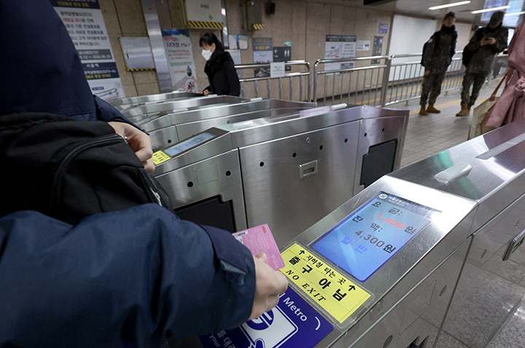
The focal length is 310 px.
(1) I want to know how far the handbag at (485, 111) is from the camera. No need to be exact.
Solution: I'd estimate 52 inches.
